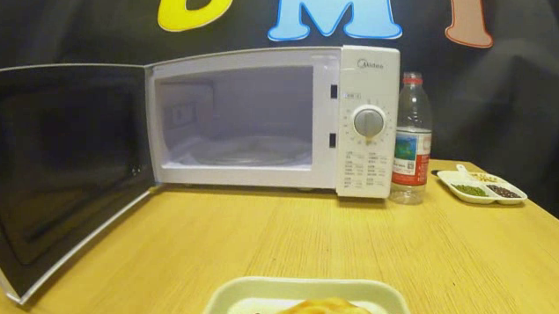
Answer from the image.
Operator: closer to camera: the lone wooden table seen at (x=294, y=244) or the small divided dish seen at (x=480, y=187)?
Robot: The lone wooden table.
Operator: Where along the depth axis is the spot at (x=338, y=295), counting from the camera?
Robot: 0.208 m.
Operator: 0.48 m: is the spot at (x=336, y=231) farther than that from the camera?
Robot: Nope.
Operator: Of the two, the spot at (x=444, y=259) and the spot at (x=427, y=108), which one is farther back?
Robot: The spot at (x=427, y=108).
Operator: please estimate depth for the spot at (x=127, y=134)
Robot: 0.399 m.
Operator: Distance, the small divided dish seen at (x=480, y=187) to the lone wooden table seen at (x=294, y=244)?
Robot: 0.378 m.
